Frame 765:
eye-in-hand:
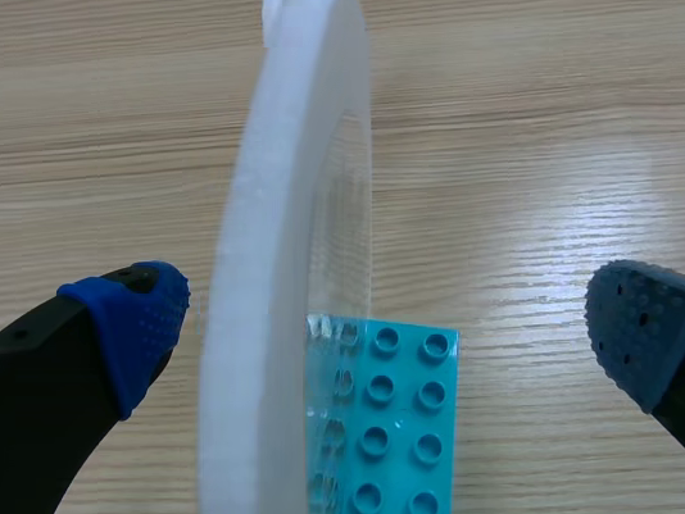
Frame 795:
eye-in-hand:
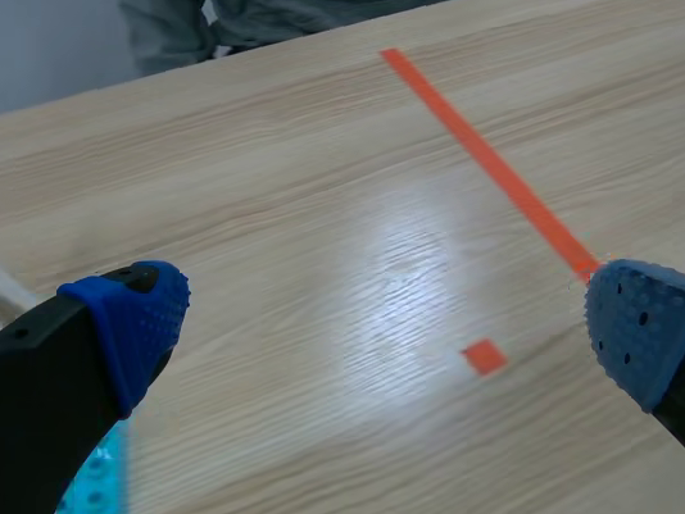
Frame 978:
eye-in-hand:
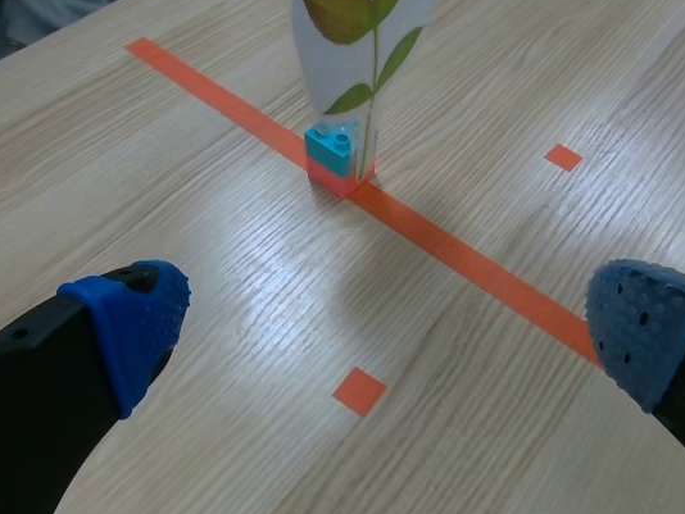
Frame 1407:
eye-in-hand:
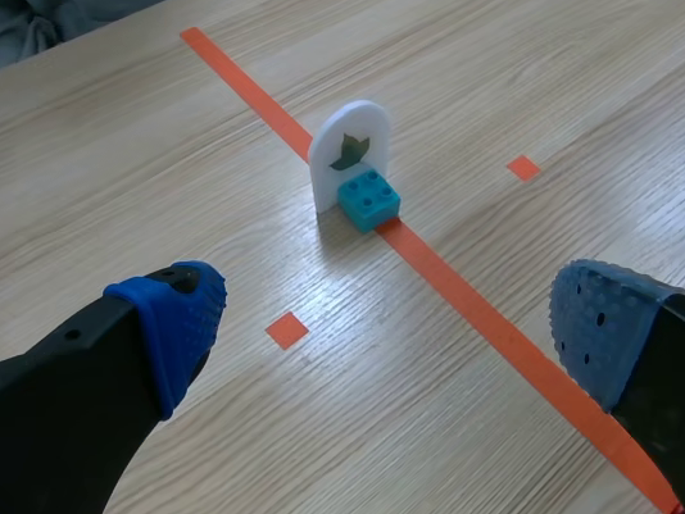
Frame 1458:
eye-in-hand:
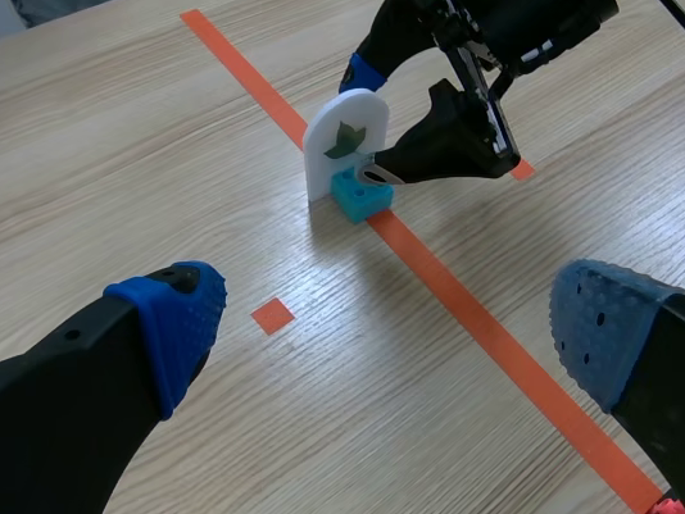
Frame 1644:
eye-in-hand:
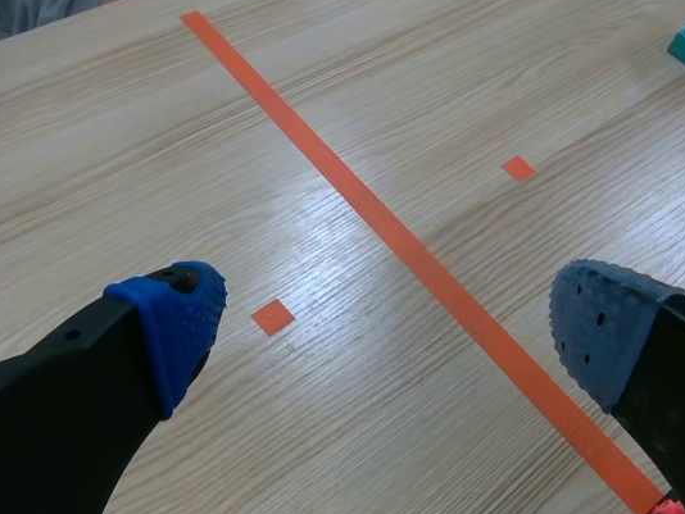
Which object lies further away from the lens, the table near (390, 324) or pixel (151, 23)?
pixel (151, 23)
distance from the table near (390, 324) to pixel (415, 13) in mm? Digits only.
338
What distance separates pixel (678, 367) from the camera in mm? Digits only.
83
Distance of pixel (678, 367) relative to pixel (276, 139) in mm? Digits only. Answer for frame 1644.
356
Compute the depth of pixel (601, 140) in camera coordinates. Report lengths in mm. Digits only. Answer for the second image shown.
426
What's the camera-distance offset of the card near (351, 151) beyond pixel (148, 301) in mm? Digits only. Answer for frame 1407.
238
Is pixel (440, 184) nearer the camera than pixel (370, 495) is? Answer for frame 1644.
No
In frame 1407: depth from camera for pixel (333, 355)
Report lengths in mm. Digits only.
308
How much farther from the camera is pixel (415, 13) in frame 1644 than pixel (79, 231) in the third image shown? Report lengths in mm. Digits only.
181
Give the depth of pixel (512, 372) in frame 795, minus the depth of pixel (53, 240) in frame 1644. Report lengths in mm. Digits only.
-50
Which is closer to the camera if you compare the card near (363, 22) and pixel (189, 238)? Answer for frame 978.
card near (363, 22)
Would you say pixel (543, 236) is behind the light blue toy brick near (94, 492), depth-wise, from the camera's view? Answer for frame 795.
Yes
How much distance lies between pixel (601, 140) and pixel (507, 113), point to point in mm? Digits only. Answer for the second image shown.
82
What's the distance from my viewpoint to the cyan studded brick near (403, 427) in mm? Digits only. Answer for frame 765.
155
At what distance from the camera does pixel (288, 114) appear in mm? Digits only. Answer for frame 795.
457
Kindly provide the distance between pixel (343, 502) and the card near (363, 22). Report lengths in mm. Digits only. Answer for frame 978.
220
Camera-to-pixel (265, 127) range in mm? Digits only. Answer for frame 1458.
409
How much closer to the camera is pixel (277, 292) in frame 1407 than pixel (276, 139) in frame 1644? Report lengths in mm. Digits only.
68
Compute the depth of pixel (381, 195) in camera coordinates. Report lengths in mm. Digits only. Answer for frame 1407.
345
